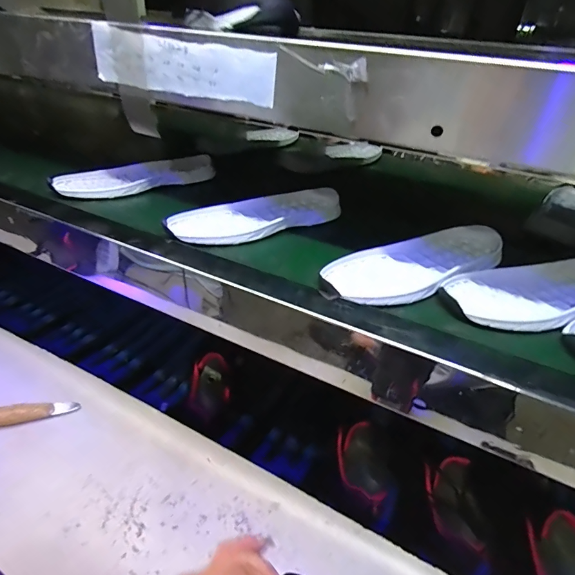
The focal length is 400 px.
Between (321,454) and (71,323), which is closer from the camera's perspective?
(321,454)

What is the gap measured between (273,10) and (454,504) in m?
0.651

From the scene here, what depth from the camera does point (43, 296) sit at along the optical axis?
3.247ft

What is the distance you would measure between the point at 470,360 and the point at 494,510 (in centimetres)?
30.5

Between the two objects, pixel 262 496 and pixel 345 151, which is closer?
pixel 262 496

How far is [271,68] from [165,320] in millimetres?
661

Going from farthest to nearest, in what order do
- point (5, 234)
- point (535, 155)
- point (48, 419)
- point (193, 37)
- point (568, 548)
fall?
1. point (5, 234)
2. point (535, 155)
3. point (48, 419)
4. point (568, 548)
5. point (193, 37)

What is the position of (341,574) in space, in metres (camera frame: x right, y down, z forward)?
(0.066, 0.351, 0.486)

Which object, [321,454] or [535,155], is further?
[535,155]

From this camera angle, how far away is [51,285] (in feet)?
3.322

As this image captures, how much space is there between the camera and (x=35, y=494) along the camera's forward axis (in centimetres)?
56.0

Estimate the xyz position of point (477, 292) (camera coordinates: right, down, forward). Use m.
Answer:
(0.223, 0.006, 0.467)

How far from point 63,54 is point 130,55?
11.4 centimetres

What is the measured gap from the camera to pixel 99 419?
25.42 inches

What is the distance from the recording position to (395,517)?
633 millimetres

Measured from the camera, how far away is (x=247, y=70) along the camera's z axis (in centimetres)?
43.4

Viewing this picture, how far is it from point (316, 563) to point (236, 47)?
2.000 feet

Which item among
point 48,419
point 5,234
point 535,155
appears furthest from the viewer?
point 5,234

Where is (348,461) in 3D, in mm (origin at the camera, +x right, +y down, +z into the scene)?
(92, 263, 599)

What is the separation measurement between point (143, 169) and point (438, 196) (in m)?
0.551

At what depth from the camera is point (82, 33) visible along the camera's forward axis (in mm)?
503

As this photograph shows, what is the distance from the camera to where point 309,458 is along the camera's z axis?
67.9cm

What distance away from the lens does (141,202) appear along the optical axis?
0.656 meters
